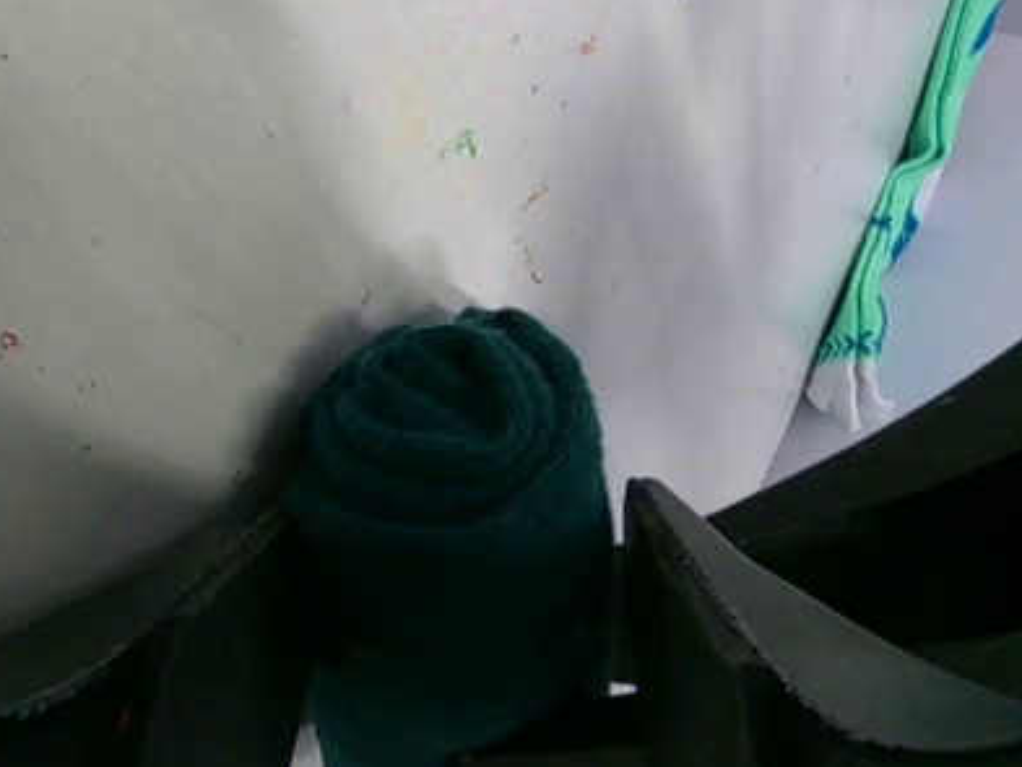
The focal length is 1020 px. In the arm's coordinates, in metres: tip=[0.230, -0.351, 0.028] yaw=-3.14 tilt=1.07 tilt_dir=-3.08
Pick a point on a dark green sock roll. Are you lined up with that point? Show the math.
Dark green sock roll: pixel (445, 495)
Going straight down, the gripper lands at: (354, 442)
Offset right in the image ≈ -0.012 m (measured parallel to the ground, though from here the point appears right of the landing spot)
Offset up in the image ≈ 0.017 m (measured parallel to the ground, though from here the point appears below the landing spot)
Image right, in the arm's axes = (cos(yaw), sin(yaw)) = (cos(-3.14), sin(-3.14)) = (-1.000, -0.002)
Image up, in the arm's axes = (-sin(yaw), cos(yaw)) = (0.002, -1.000)
Move = offset right × image right + offset up × image up = -0.012 × (-1.000, -0.002) + 0.017 × (0.002, -1.000) = (0.012, -0.017) m
New position = tip + move = (0.230, -0.351) + (0.012, -0.017) = (0.242, -0.368) m
Distance to move = √(0.012² + (-0.017)²) = 0.021 m
Lined up (within 0.02 m)? 0.021 ≥ 0.02, so no
